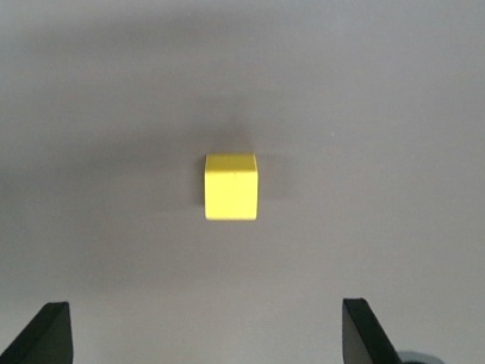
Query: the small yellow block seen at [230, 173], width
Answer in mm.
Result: 49
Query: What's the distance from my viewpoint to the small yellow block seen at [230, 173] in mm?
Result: 427
